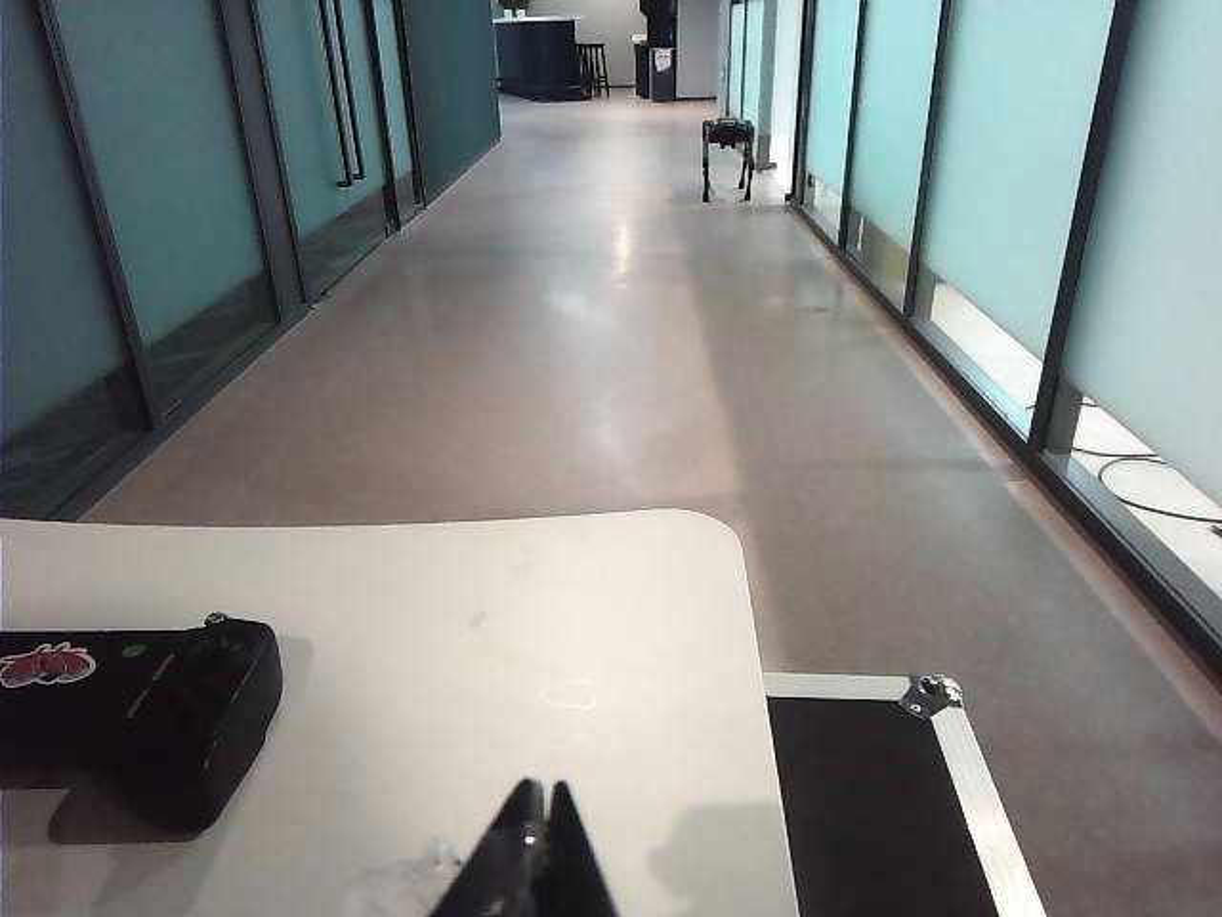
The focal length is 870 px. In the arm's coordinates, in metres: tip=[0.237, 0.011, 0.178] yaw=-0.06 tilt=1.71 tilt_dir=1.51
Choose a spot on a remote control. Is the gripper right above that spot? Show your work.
Remote control: at (144, 713)
Where the gripper would land: below the image
Offset right in the image ≈ -0.221 m
Offset up in the image ≈ 0.244 m
Image right, in the arm's axes = (cos(yaw), sin(yaw)) = (cos(-0.06), sin(-0.06)) = (0.998, -0.060)
Image up, in the arm's axes = (-sin(yaw), cos(yaw)) = (0.060, 0.998)
Move = offset right × image right + offset up × image up = -0.221 × (0.998, -0.060) + 0.244 × (0.060, 0.998) = (-0.206, 0.257) m
New position = tip + move = (0.237, 0.011) + (-0.206, 0.257) = (0.031, 0.268) m
Distance to move = √((-0.206)² + 0.257²) = 0.329 m
Lined up (within 0.02 m)? 0.329 ≥ 0.02, so no
